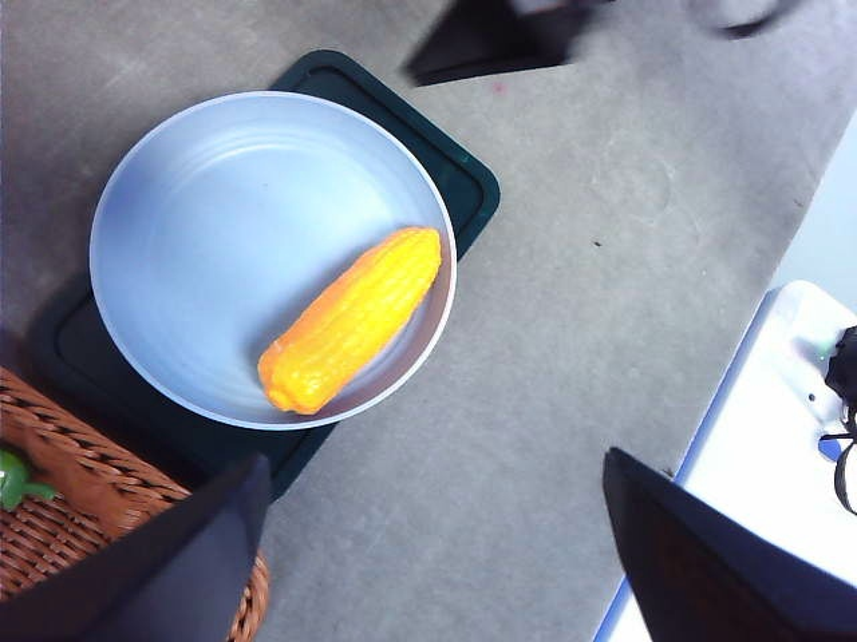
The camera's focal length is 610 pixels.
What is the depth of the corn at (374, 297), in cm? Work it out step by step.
Actual size ≈ 14.0 cm
Edge pixels: (272, 400), (438, 234)
Size in pixels = sqrt((438 - 272)^2 + (400 - 234)^2) = 235 px
Distance from the camera = focal length * actual size / size in pixels = 610 * 14.0 / 235 = 36.3 cm
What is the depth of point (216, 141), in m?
0.378
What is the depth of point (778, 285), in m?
0.470
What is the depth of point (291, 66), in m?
0.415
